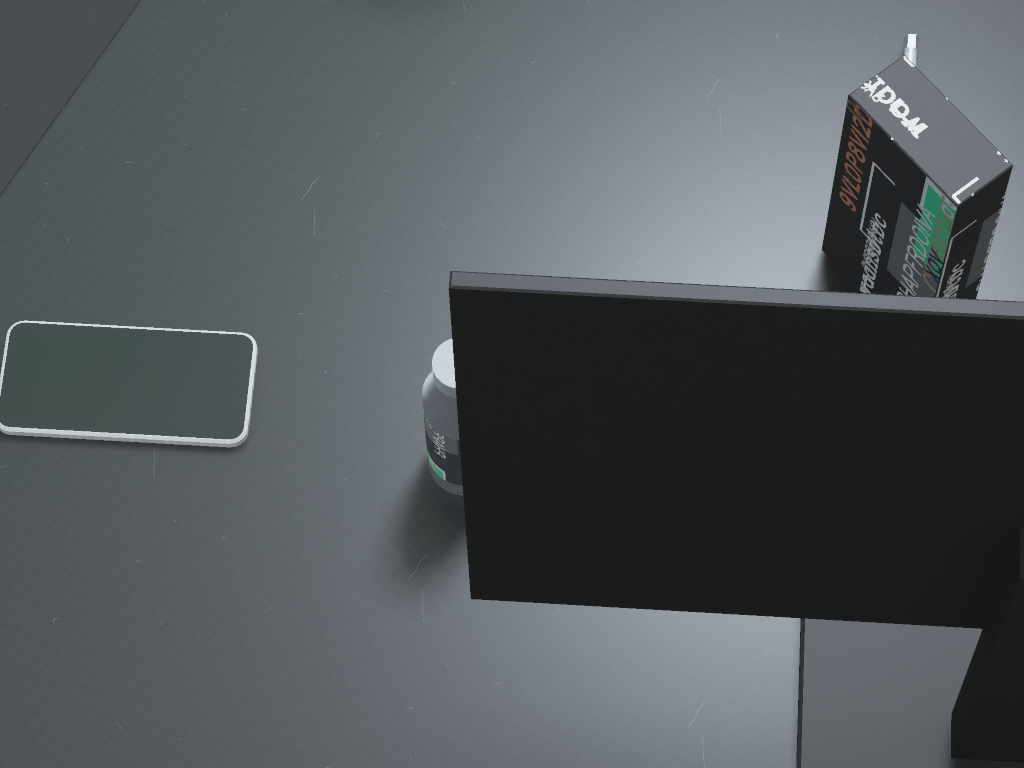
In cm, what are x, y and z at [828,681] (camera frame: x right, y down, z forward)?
(17.3, 16.2, 166.3)

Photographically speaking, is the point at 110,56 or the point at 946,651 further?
the point at 110,56

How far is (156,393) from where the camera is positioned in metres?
1.743

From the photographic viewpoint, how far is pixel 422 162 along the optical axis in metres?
1.813

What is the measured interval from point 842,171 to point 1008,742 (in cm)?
32.7

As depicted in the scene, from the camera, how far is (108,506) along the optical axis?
67.84 inches

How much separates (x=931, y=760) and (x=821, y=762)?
0.059m

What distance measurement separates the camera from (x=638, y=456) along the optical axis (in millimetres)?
1369

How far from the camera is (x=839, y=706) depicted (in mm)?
1657

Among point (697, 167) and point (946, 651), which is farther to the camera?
point (697, 167)

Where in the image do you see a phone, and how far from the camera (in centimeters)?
(127, 383), 174.6 centimeters

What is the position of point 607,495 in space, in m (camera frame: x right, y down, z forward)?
(0.044, 0.052, 1.413)

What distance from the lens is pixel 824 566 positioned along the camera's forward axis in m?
1.475

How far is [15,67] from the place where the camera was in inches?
109.92

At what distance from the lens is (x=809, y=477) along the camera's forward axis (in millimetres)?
1378

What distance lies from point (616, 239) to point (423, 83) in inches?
6.16

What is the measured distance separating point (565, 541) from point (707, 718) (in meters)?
0.239

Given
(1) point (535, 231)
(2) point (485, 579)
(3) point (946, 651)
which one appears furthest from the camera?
(1) point (535, 231)
